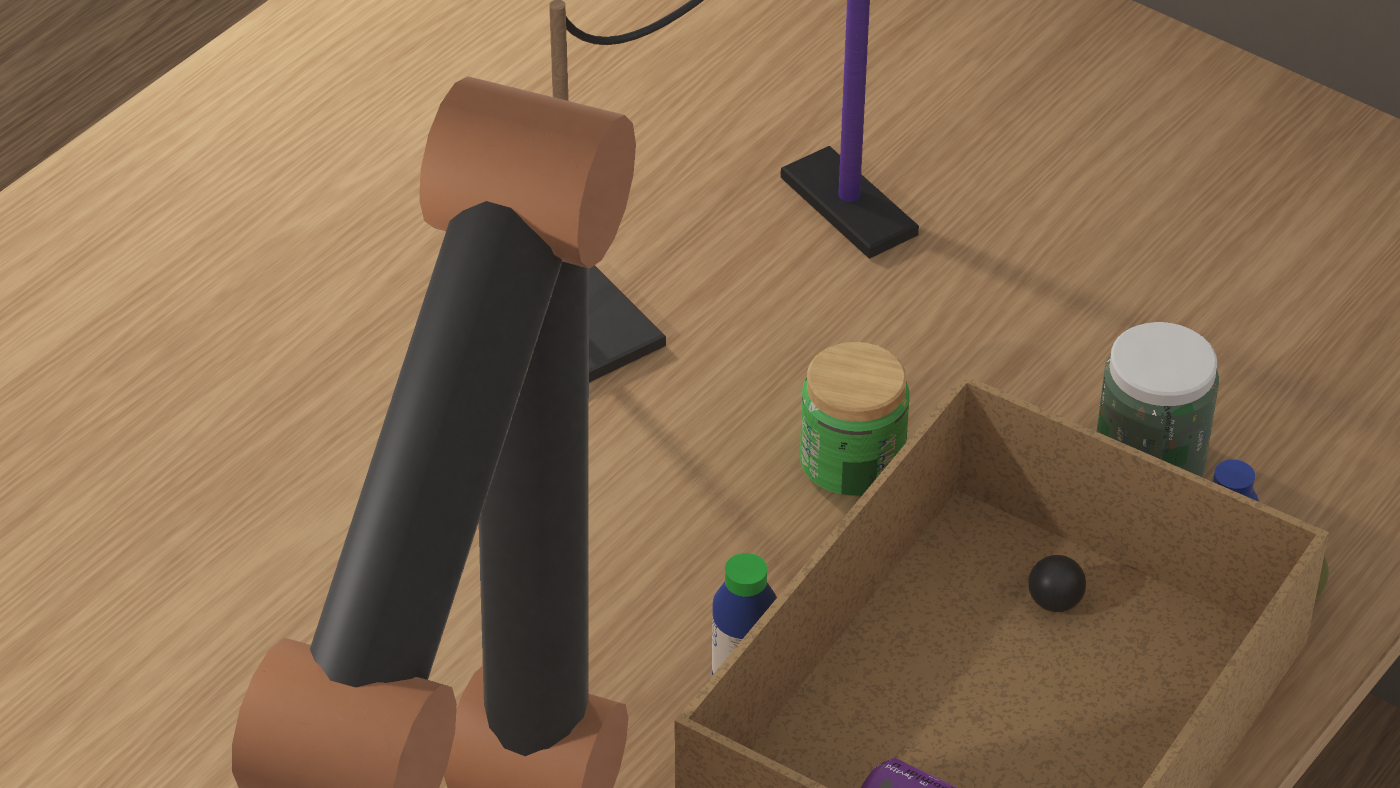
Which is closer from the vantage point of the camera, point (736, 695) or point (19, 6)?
point (736, 695)

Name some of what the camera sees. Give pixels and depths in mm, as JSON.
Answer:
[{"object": "ball", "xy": [1057, 583], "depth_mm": 2421}]

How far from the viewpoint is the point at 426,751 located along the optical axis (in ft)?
5.862

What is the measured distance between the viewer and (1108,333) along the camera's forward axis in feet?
8.760

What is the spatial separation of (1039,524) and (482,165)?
0.837 meters

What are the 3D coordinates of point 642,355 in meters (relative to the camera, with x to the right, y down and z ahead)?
(-0.046, -0.031, 2.644)

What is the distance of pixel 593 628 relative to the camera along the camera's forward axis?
2.441 metres

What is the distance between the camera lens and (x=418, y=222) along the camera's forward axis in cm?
276.4

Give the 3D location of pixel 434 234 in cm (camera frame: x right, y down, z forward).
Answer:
(-22.3, -13.4, 275.3)

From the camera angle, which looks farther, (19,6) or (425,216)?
(19,6)

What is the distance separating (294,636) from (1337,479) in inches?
32.06

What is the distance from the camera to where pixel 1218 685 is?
2247 mm

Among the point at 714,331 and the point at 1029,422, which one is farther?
the point at 714,331

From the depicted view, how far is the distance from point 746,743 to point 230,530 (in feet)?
1.477

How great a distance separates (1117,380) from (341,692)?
0.891 meters

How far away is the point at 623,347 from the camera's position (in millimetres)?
2635

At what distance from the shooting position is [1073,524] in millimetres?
2488

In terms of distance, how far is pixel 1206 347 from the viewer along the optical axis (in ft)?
8.173
